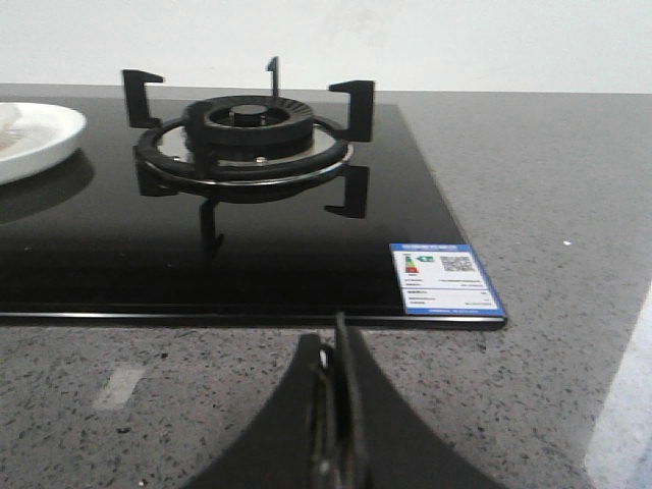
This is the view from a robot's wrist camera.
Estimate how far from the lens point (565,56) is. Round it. Point (565,56) appears at a camera distance of 68 centimeters.
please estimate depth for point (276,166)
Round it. The estimated depth of point (276,166) from the camera is 37 centimeters.
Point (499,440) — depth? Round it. The z-distance from the camera to point (499,440) is 18 centimeters.
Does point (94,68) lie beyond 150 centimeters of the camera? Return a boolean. false
